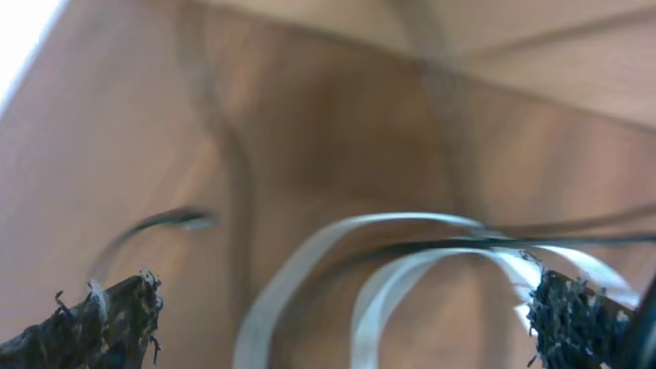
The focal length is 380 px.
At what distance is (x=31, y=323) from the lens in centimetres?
31.9

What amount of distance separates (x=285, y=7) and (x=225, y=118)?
0.09 meters

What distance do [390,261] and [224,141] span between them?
0.15 meters

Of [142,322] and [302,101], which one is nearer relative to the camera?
[142,322]

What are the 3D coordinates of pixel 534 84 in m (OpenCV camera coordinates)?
(0.110, -0.053, 0.197)

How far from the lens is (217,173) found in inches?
10.81

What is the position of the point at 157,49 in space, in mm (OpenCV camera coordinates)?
(-151, -119, 337)

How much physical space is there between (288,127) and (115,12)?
0.26 meters

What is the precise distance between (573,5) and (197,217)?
0.27 m

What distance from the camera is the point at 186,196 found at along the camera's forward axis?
0.928 ft

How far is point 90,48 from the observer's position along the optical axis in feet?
1.25

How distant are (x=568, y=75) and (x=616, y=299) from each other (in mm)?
109

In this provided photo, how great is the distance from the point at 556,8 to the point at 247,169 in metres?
0.21

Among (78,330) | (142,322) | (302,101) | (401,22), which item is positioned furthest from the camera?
(302,101)

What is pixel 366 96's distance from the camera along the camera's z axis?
0.24 metres

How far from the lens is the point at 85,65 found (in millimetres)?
377

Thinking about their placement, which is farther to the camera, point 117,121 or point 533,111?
point 117,121

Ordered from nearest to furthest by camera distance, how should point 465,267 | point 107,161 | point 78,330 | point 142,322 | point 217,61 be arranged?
point 78,330 → point 142,322 → point 465,267 → point 217,61 → point 107,161

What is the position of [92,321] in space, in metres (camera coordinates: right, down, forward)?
(-0.048, 0.028, 0.079)

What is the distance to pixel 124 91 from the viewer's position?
0.34m

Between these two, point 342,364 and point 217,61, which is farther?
point 217,61

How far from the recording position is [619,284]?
16.5 centimetres

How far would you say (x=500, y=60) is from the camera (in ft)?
0.68
